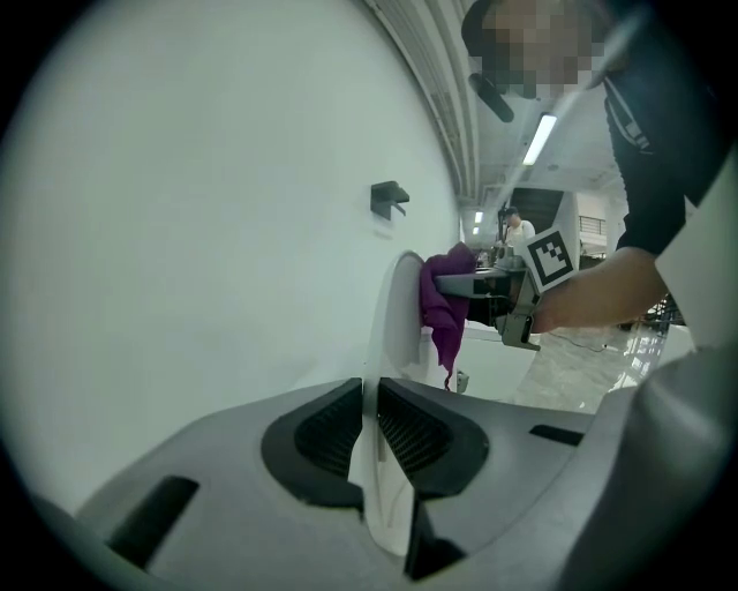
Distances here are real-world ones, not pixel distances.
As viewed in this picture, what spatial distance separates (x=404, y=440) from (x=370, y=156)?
782 mm

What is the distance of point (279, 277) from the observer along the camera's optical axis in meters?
0.336

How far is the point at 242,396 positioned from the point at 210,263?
0.254 meters

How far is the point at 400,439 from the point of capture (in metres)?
0.083

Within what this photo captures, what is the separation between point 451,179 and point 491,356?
3.126 m

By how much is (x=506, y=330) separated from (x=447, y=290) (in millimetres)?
104

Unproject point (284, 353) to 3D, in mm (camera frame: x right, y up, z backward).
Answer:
(-191, -132, -354)

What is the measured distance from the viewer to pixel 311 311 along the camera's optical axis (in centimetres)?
41.9

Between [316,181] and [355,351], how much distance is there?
536 millimetres

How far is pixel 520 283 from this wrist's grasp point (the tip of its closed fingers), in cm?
20.7

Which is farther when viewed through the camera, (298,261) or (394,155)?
(394,155)

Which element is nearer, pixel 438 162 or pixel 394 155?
pixel 394 155

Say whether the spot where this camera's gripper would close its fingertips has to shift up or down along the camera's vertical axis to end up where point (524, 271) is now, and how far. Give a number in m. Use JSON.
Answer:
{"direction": "up", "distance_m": 0.082}

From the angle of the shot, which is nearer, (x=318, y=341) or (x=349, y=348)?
(x=318, y=341)

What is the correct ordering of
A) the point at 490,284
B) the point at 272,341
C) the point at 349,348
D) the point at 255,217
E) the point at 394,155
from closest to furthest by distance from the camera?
1. the point at 490,284
2. the point at 255,217
3. the point at 272,341
4. the point at 349,348
5. the point at 394,155

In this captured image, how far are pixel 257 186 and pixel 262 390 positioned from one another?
410mm

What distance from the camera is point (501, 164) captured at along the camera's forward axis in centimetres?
221.8

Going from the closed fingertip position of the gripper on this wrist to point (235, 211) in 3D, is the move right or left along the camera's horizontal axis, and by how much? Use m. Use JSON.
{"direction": "left", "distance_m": 0.240}

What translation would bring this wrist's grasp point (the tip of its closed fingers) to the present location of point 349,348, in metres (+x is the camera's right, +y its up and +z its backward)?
(-0.075, -0.125, -0.456)

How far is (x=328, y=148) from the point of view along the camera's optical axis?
0.392 metres

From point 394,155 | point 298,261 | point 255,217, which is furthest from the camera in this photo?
point 394,155

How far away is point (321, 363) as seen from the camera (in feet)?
1.495

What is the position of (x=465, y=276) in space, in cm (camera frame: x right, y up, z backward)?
(12.5, 2.4, -21.2)

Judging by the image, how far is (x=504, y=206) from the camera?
3.488m

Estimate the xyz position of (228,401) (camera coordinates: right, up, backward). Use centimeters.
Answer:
(-26.4, -20.0, -24.3)

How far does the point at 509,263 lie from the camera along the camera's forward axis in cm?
19.4

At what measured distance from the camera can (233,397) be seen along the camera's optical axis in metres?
0.252
